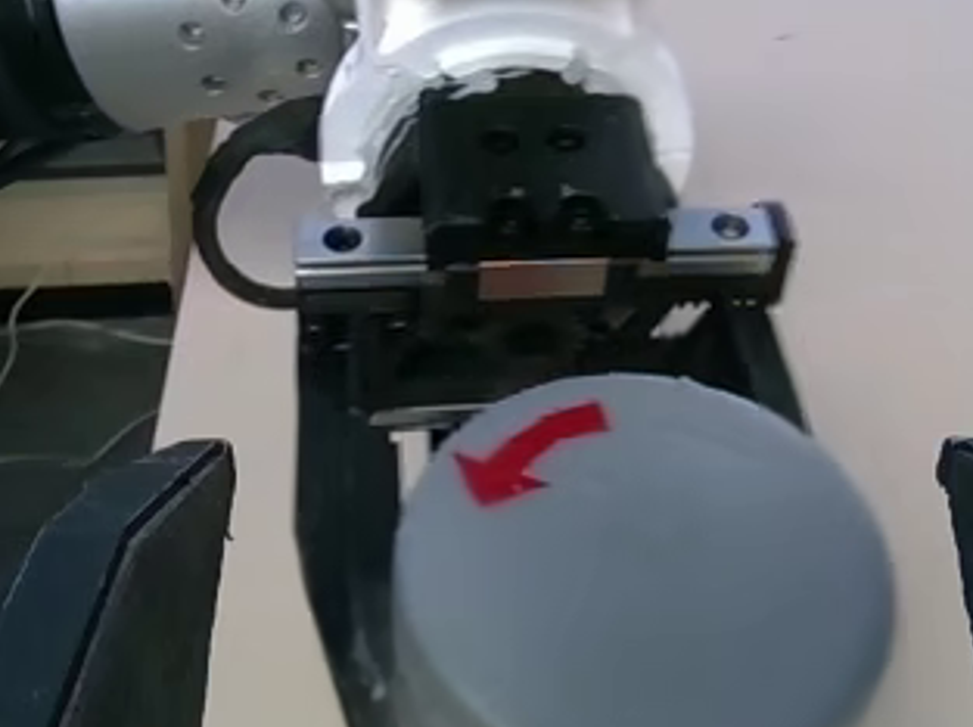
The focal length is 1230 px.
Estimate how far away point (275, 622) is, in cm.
32.5
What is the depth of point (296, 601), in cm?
33.0
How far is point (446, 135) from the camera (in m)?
0.17
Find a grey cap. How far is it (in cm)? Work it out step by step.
Pixel: (645, 601)
Opposite edges: (396, 604), (890, 604)
Span in pixels = 890 - 396 = 494 px
Actual span ~ 5.0 cm
Distance = focal length * actual span / span in pixels = 1230 * 5.0 / 494 = 12.4 cm
